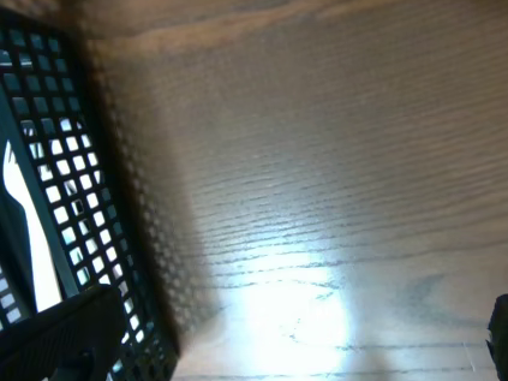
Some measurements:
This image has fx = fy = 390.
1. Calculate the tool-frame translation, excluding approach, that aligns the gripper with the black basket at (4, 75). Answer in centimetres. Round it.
The gripper should go 15 cm left and 4 cm up.
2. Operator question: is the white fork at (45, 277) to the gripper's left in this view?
yes
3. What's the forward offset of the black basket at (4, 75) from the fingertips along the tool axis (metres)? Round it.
Close to 0.12 m.
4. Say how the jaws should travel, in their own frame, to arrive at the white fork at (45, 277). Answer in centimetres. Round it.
In the tool frame, the offset from the fingertips to the white fork at (45, 277) is 20 cm left, 12 cm down and 16 cm forward.
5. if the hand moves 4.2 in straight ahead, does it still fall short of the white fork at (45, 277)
yes
